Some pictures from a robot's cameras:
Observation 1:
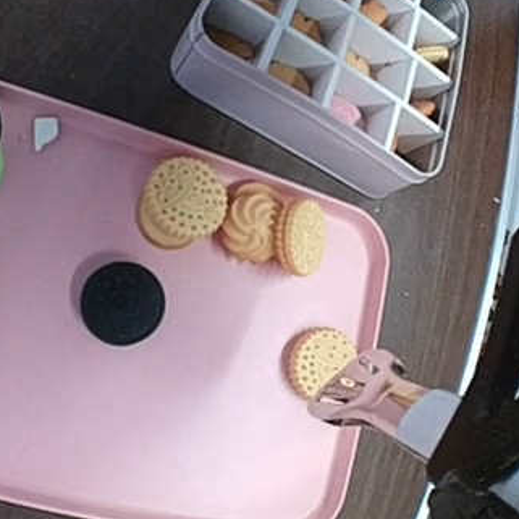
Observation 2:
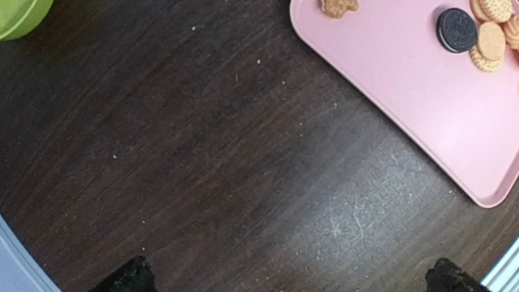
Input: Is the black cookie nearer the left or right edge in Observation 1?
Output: left
